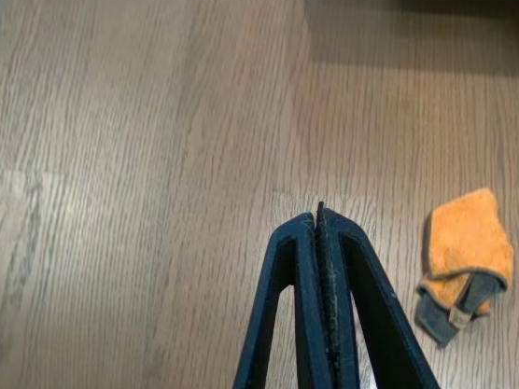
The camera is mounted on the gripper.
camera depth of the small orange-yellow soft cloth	66.0 centimetres
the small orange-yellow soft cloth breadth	10.1 centimetres
